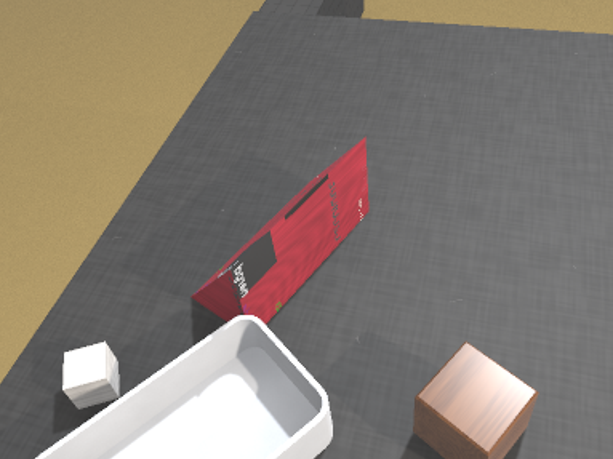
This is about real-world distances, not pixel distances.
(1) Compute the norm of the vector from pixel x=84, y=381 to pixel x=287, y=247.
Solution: 13.5 centimeters.
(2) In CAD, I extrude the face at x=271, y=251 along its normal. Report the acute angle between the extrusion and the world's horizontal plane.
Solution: 0 degrees.
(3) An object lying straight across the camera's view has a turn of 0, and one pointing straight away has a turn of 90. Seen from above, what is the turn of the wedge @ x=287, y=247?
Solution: 52 degrees.
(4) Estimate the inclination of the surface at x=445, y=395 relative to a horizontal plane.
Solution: 0 degrees.
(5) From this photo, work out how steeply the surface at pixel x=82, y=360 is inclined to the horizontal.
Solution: 0 degrees.
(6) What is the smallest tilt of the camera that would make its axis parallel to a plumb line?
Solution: 41 degrees.
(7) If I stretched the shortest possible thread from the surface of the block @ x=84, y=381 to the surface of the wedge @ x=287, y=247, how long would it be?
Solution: 5.9 centimeters.
